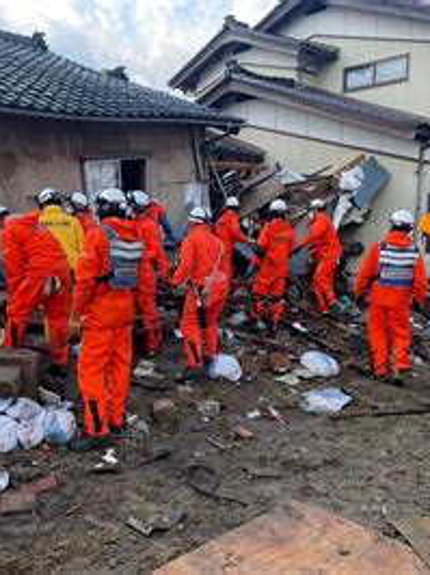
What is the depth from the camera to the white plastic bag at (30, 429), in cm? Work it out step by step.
Edge pixels: (38, 412), (37, 446)
Actual size across the line of sight ≈ 26.8 cm
Size in pixels = √((38 − 37)² + (446 − 412)²) = 34 px
Focal length ≈ 590 px
Distance from the camera = focal length × actual size ÷ size in pixels = 590 × 26.8 ÷ 34 = 465.1 cm
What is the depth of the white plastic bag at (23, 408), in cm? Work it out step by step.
Edge pixels: (5, 410), (42, 410)
Actual size across the line of sight ≈ 30.0 cm
Size in pixels = 42 − 5 = 37 px
Distance from the camera = focal length × actual size ÷ size in pixels = 590 × 30.0 ÷ 37 = 478.4 cm
